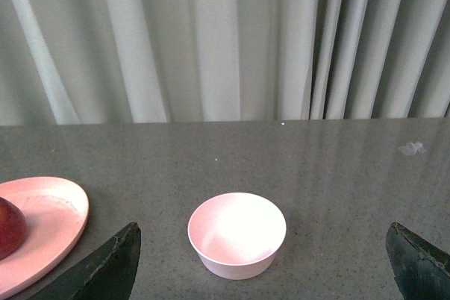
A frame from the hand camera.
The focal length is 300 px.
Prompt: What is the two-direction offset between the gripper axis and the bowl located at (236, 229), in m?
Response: Move the gripper 0.013 meters left and 0.219 meters down.

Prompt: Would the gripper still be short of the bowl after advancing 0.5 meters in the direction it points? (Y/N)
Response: N

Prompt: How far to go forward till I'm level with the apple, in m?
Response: 0.213 meters in the pointing direction.

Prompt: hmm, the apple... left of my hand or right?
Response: From what I can see, left.

